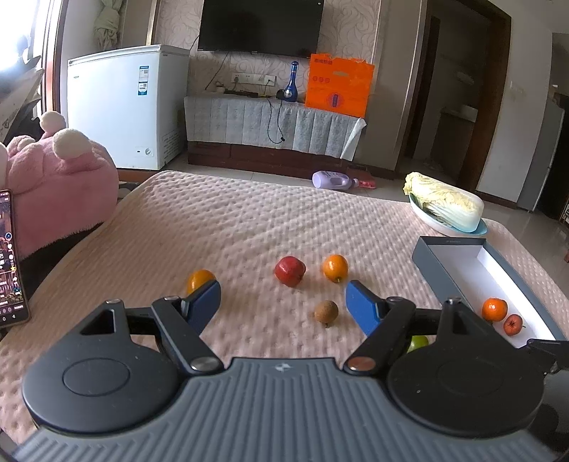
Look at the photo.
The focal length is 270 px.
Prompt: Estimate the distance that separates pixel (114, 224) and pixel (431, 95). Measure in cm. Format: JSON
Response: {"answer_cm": 375.8}

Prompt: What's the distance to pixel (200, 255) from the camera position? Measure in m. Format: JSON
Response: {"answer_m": 0.332}

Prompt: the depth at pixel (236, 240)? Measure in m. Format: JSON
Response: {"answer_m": 0.375}

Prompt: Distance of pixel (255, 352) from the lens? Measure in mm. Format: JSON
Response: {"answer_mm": 226}

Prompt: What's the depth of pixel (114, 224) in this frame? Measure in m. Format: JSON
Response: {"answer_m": 0.353}

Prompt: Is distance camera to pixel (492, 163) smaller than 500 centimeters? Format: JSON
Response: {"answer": true}

